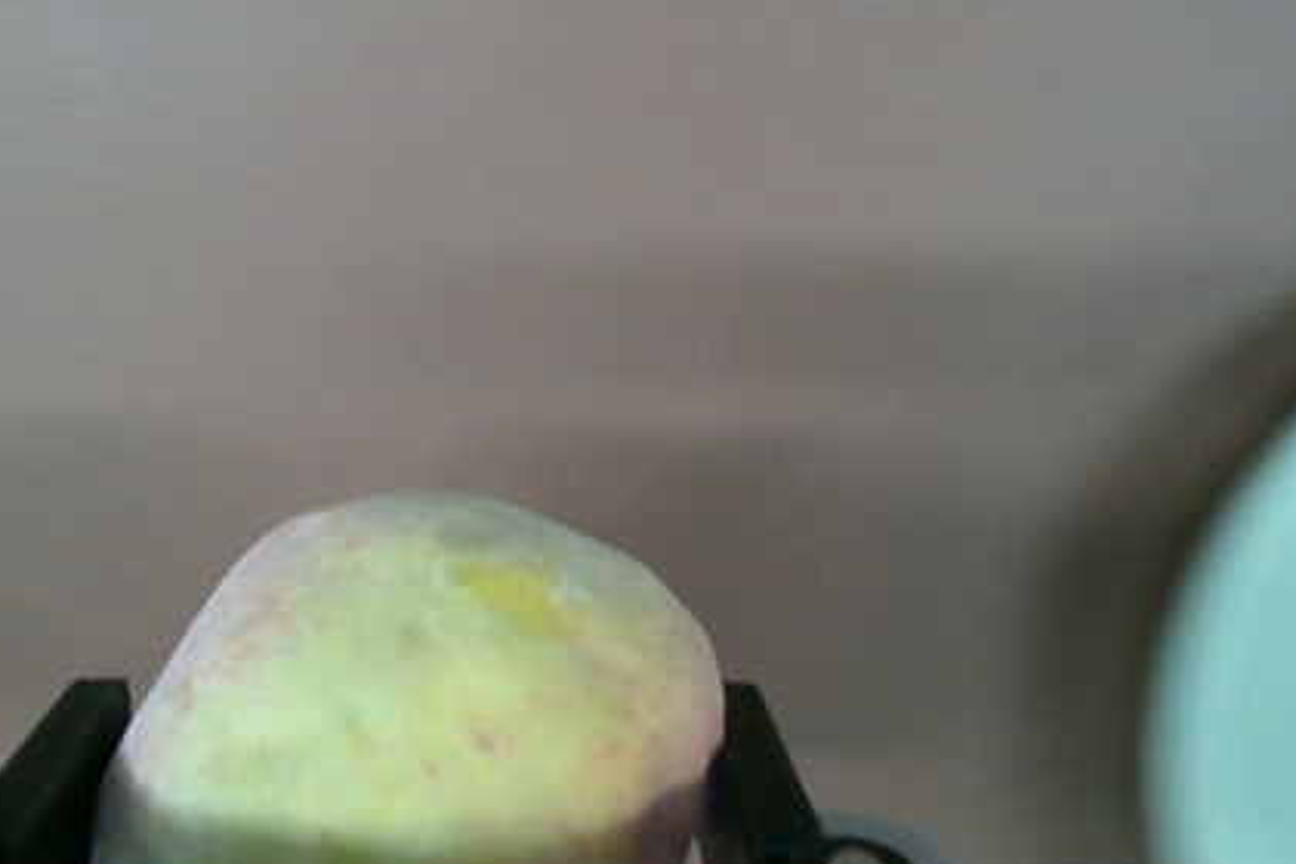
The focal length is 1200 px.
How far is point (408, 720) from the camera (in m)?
0.108
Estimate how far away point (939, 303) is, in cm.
28.1
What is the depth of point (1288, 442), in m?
0.265
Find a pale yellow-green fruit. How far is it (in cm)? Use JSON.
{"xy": [402, 791], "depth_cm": 10.5}
